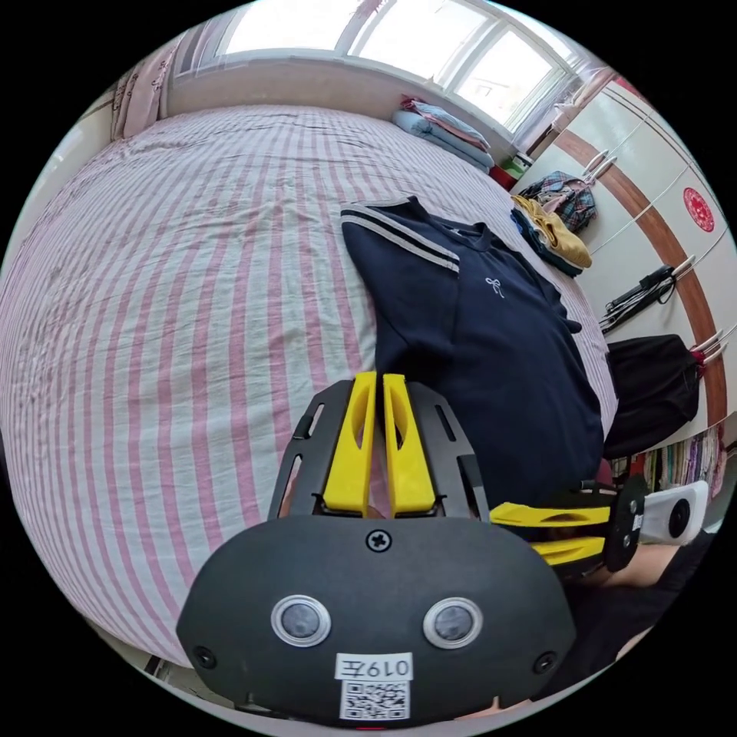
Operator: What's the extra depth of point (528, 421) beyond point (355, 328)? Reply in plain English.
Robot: Just about 50 mm.
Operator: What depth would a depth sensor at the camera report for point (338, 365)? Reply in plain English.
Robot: Maybe 268 mm.
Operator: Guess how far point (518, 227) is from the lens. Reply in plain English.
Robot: Maybe 829 mm.
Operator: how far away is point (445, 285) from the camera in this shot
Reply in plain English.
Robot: Point (445, 285) sits about 369 mm away.
